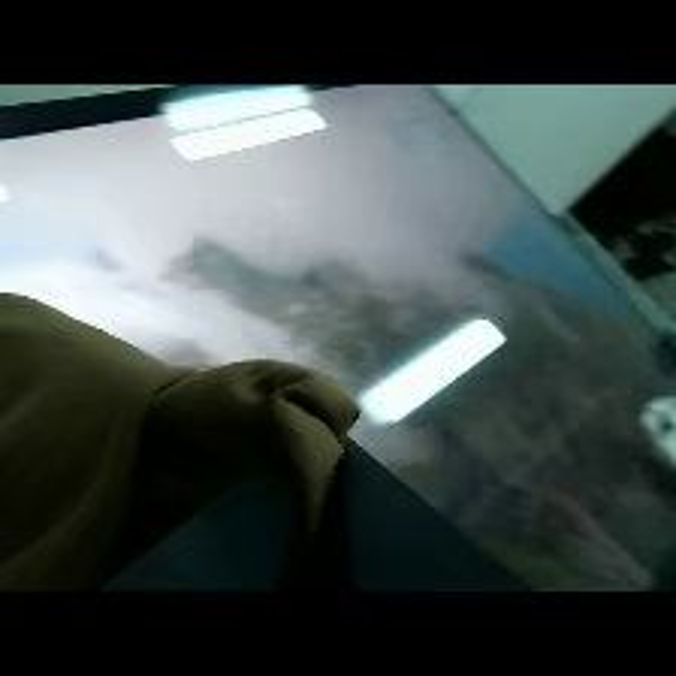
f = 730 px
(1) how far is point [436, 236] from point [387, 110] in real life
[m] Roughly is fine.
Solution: 0.24 meters
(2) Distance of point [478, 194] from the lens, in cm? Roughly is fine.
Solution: 101 centimeters
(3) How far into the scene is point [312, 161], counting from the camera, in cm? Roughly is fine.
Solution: 90 centimeters
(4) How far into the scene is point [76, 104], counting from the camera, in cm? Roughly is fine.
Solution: 78 centimeters
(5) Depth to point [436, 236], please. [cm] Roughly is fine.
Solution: 92 centimeters
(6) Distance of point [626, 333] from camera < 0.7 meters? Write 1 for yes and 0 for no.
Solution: 0
